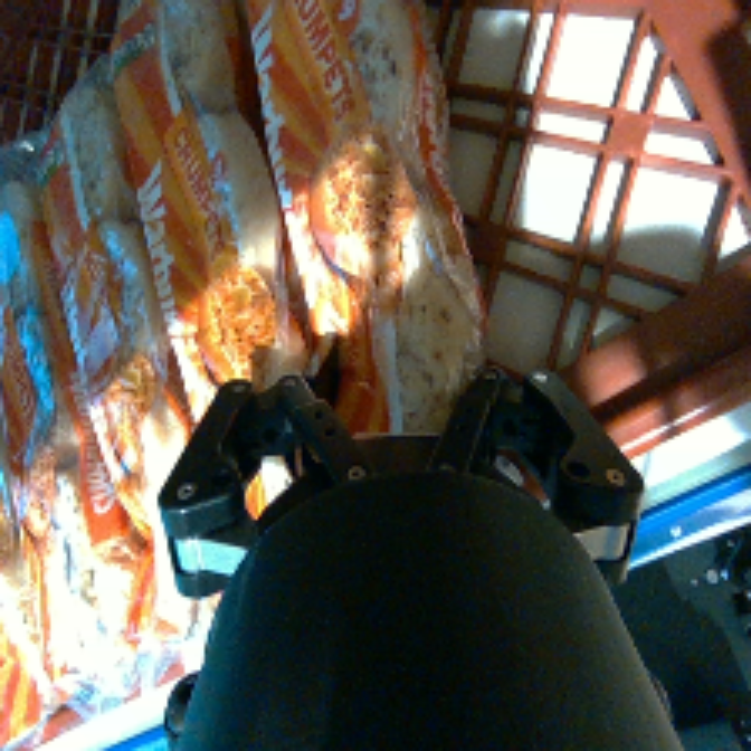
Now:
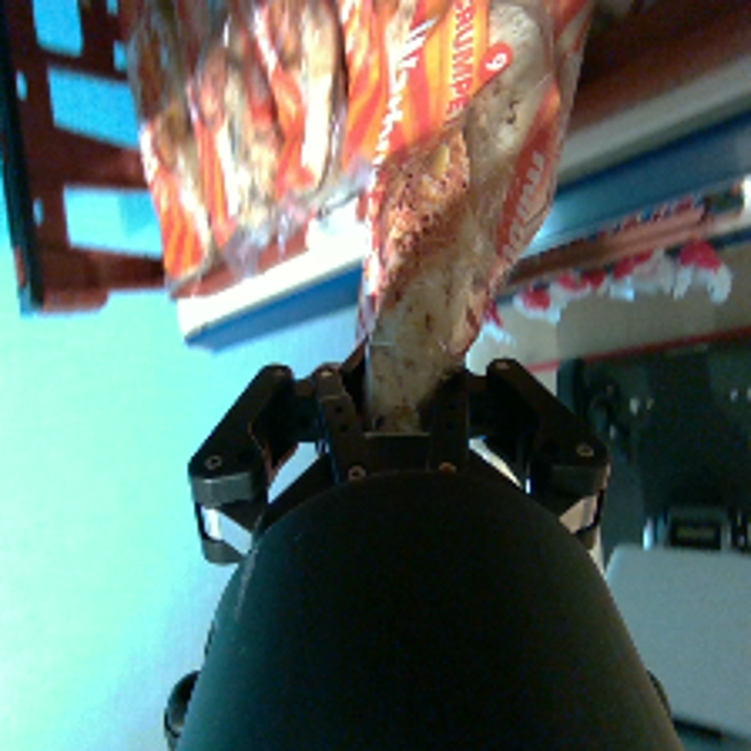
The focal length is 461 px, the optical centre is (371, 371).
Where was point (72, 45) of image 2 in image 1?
out of view
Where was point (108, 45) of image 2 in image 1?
out of view
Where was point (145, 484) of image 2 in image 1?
out of view
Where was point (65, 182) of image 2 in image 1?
out of view
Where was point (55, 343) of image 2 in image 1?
out of view
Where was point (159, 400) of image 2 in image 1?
out of view
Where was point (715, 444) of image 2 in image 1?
[692, 636]
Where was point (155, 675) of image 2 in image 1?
out of view
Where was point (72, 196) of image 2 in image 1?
out of view
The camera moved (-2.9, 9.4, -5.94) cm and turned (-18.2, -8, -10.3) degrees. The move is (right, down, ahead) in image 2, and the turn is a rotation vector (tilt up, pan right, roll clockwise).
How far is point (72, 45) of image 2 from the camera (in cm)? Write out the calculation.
Same point in image 1: out of view, so can't triangulate
Depth ≈ 39.2 cm
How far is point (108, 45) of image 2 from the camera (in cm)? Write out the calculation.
Same point in image 1: out of view, so can't triangulate
Depth ≈ 41.6 cm
